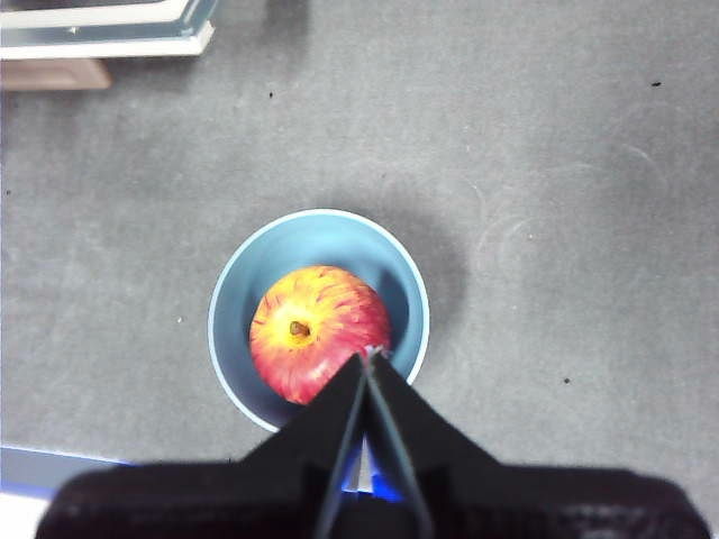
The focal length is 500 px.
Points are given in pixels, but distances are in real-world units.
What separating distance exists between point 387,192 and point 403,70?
86 mm

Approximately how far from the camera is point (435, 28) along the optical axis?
1.124 feet

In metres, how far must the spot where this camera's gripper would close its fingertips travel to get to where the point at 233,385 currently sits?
0.159

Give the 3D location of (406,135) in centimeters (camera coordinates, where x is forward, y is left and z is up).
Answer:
(33.3, -2.5, 8.7)

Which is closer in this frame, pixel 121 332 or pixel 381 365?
pixel 381 365

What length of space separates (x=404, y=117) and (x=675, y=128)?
0.531 ft

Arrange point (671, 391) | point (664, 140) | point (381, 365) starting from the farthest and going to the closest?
point (664, 140) → point (671, 391) → point (381, 365)

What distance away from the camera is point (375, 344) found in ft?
0.844

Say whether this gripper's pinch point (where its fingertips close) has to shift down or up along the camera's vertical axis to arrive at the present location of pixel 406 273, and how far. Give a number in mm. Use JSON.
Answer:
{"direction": "up", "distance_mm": 23}

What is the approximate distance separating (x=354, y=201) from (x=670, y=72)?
207 millimetres

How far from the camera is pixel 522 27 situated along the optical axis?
1.083 feet

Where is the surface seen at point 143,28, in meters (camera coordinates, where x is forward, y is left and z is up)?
(0.276, 0.122, 0.130)

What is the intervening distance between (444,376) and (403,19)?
24.1 cm

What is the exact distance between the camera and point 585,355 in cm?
28.8

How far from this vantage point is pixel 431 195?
0.323 meters

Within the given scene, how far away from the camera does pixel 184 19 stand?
0.271m

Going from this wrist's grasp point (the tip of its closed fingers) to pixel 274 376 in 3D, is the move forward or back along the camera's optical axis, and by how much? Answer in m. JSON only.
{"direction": "forward", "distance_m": 0.123}

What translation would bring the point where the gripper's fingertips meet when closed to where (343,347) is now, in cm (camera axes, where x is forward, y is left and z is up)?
(11.4, 1.2, -1.3)

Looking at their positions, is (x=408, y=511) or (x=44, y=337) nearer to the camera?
(x=408, y=511)

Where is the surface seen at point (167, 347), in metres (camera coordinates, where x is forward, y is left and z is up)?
(0.341, 0.134, -0.053)

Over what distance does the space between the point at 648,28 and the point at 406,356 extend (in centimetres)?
25.2

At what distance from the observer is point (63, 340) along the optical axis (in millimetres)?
357

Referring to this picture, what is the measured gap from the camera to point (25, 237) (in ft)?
1.244

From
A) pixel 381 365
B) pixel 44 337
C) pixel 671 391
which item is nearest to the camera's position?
pixel 381 365

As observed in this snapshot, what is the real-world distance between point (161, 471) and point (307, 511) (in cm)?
1.7

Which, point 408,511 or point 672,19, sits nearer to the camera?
point 408,511

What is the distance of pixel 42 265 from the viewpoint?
0.371 metres
